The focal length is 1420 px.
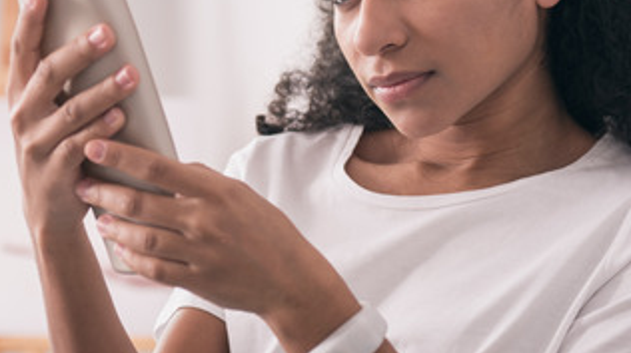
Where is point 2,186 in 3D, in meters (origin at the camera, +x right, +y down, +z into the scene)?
(-0.62, 0.02, 2.81)

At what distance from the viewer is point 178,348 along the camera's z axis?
4.15 feet

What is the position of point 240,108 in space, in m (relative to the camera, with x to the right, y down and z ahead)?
(-0.16, -0.15, 3.09)

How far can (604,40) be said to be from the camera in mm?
1285

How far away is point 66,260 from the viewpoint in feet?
3.62

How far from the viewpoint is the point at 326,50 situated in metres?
1.48

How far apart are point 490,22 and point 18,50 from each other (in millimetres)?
399

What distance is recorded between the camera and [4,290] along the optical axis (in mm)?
2730

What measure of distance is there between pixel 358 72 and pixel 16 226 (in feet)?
5.57

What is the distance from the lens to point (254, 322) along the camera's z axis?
1.25m

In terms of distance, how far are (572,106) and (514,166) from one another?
0.31 ft

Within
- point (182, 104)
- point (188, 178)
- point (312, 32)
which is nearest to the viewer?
point (188, 178)

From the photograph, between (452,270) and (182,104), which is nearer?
(452,270)

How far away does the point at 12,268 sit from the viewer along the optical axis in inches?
108

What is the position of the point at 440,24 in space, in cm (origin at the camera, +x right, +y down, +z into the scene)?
(10, -12, 116)

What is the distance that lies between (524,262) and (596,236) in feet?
0.20

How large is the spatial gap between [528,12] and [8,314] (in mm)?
1709

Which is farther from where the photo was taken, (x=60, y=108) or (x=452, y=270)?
(x=452, y=270)

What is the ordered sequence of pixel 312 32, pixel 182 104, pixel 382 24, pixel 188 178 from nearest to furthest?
1. pixel 188 178
2. pixel 382 24
3. pixel 312 32
4. pixel 182 104

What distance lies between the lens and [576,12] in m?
1.30

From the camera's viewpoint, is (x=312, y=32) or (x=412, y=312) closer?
(x=412, y=312)

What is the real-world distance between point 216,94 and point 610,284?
2.19 m

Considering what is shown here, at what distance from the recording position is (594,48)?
1295 millimetres
